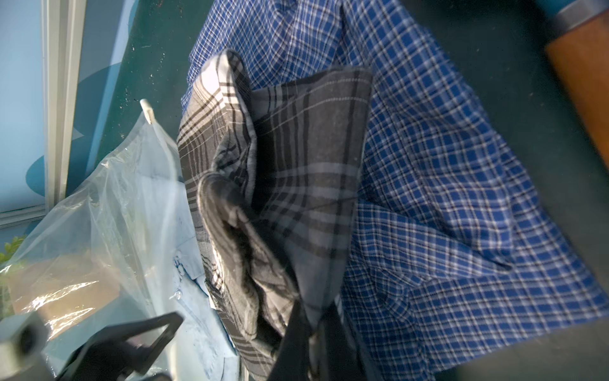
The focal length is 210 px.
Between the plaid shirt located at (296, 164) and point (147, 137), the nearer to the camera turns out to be the plaid shirt located at (296, 164).
